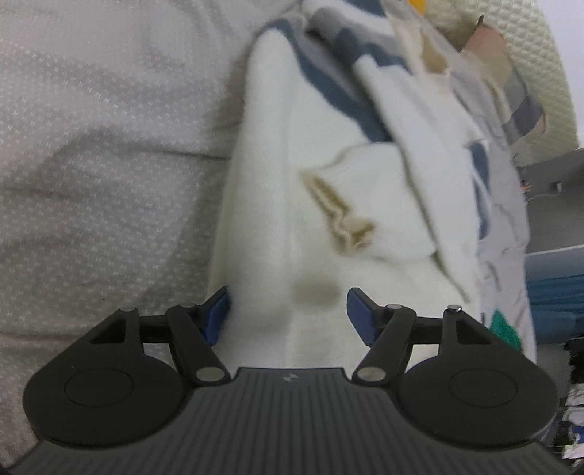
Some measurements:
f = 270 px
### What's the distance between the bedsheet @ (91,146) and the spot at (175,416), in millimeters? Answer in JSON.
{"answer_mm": 152}

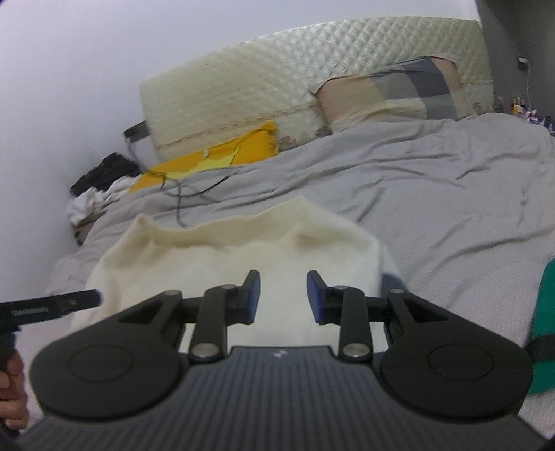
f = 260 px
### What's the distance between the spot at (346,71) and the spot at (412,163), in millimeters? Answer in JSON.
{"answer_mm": 631}

